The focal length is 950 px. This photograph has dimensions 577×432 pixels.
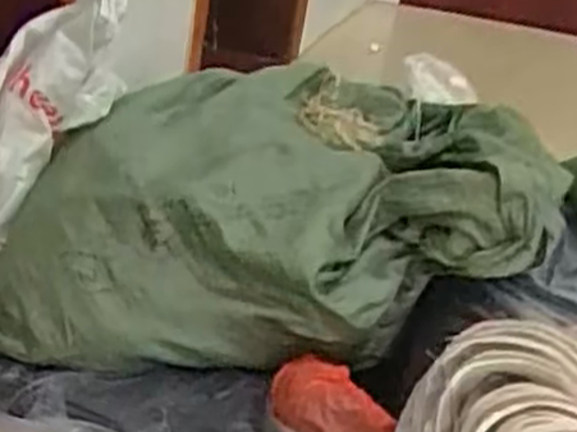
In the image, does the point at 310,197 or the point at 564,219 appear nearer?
the point at 310,197

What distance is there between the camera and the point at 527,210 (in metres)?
1.258

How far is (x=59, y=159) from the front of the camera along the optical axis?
128.2 centimetres

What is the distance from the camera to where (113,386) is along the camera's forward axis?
112.0 centimetres

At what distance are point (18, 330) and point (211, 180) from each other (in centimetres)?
32.5

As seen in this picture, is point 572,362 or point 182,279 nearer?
point 572,362

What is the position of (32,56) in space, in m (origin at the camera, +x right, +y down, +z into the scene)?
(-0.399, -0.250, 1.461)

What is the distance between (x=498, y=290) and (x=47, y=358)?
589mm

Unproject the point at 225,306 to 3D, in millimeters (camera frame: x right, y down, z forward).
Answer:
(-78, 113, 1189)

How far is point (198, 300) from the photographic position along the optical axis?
1191mm

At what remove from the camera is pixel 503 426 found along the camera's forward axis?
0.835m

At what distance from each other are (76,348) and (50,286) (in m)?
0.099

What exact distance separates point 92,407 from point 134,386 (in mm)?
59

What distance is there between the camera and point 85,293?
1.222m

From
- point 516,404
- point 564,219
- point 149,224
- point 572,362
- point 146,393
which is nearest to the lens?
point 516,404

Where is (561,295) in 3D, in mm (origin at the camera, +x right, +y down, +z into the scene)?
(364, 109, 1338)

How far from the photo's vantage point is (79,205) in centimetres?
124.1

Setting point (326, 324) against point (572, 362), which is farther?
point (326, 324)

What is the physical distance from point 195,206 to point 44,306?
24.2 cm

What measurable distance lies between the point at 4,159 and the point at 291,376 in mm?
514

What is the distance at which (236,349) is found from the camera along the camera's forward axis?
1.195 metres

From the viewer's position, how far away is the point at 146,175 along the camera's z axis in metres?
1.277

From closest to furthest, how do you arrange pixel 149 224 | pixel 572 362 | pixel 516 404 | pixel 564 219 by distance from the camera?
pixel 516 404, pixel 572 362, pixel 149 224, pixel 564 219
